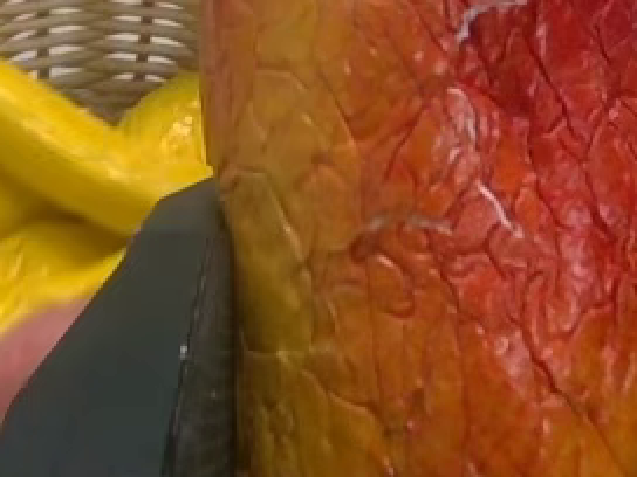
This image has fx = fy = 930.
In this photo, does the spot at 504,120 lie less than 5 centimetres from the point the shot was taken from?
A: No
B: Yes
A
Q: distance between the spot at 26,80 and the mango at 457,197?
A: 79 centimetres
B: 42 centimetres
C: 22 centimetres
C
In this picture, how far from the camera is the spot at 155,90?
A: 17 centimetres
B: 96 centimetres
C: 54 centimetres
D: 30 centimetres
D
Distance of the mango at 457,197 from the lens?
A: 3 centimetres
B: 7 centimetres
B
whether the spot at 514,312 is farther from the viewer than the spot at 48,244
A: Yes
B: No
B
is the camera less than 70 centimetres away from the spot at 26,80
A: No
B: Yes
B
